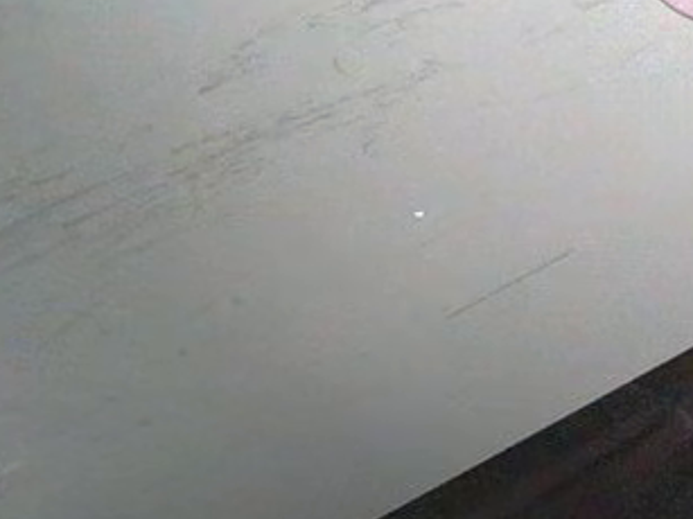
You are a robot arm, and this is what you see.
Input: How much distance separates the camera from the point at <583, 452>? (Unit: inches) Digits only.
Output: 15.5
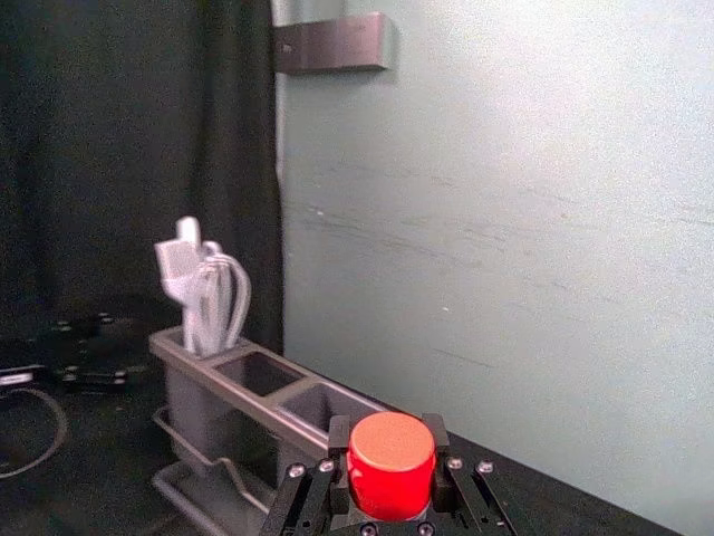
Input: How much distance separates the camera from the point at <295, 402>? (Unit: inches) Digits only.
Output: 12.2
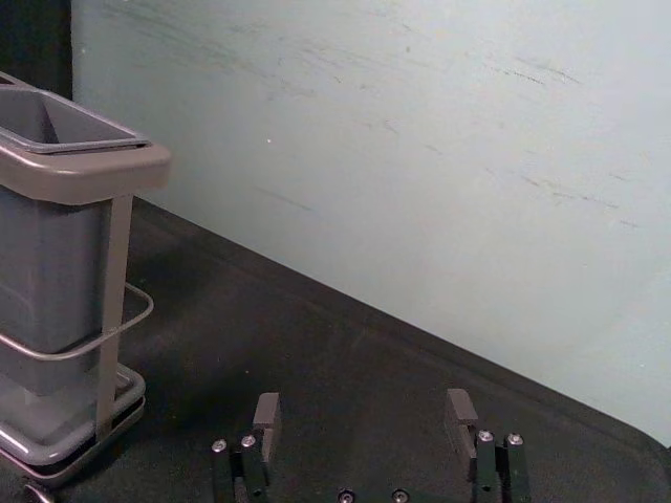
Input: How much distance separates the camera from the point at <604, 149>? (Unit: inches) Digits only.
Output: 22.7
